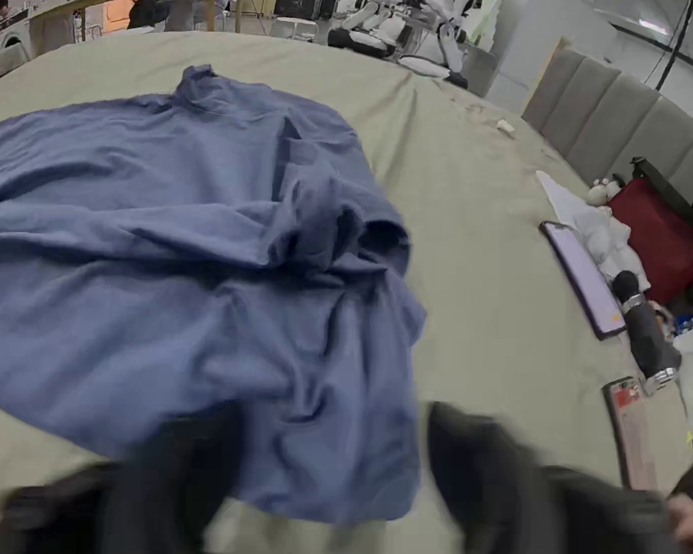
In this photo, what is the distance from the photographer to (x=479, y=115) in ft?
1.91

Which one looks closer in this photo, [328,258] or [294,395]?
[294,395]

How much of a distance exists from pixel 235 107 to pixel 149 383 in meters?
0.27

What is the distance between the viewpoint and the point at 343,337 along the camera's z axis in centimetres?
11.9

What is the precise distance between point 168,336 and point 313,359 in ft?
0.21

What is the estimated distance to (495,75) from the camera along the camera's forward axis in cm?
212.0

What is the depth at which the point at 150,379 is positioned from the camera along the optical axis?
9.2cm

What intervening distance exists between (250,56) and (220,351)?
0.60 metres

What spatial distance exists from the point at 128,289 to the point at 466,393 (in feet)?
0.61

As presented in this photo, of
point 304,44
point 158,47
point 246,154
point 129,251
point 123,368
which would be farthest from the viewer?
point 304,44

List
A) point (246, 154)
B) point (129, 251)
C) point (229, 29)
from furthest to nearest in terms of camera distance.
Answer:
1. point (229, 29)
2. point (246, 154)
3. point (129, 251)

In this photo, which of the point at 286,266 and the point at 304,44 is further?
the point at 304,44

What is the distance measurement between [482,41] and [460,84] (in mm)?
841

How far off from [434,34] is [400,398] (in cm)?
372.4

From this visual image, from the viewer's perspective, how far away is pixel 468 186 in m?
0.30

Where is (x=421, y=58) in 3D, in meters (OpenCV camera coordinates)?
(0.732, -2.077, 2.190)

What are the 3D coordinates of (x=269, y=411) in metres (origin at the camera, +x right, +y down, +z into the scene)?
(-0.029, 0.051, 0.100)

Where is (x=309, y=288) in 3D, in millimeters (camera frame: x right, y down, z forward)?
(-17, 5, 132)

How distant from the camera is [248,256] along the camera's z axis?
4.95 inches

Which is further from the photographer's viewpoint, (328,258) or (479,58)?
(479,58)

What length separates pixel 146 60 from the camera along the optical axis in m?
0.37

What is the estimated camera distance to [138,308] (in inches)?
4.26

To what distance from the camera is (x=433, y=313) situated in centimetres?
17.8
